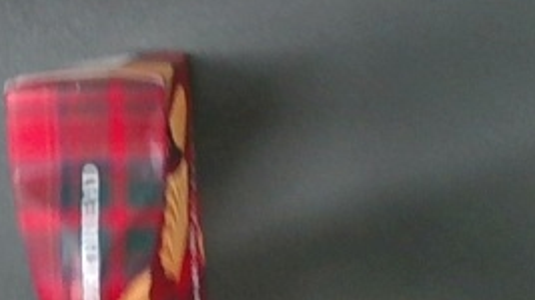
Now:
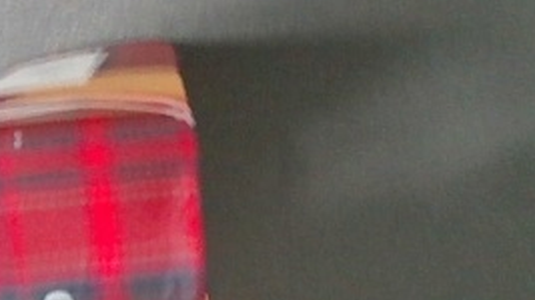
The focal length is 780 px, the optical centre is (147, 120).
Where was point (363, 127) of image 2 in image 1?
[270, 124]
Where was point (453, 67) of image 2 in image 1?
[327, 85]
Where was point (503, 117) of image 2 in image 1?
[360, 118]
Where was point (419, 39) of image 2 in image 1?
[305, 66]
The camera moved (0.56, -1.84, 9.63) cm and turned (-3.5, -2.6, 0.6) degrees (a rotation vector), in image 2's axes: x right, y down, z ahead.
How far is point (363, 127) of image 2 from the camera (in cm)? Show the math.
Match in image 1: (270, 124)
Lens distortion: small
Without the rotation = (270, 124) rotated by (3.5, 2.6, -0.6) degrees = (307, 75)
Shift in x = 307 - 363 = -56 px
Pixels from centre = 307 - 147 = 160 px
Depth = (focal length * move right - pixels from centre * move ahead) / shift = (780 * 0.56 - 160 * 9.63) / (-56) = (436.8 - 1540.8) / (-56) = -1104 / (-56) = 19.7 cm
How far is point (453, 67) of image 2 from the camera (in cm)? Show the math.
Match in image 1: (327, 85)
Lens distortion: small
Without the rotation = (327, 85) rotated by (3.5, 2.6, -0.6) degrees = (365, 34)
Shift in x = 365 - 453 = -88 px
Pixels from centre = 365 - 147 = 218 px
Depth = (focal length * move right - pixels from centre * move ahead) / shift = (780 * 0.56 - 218 * 9.63) / (-88) = (436.8 - 2099.34) / (-88) = -1662.54 / (-88) = 18.9 cm
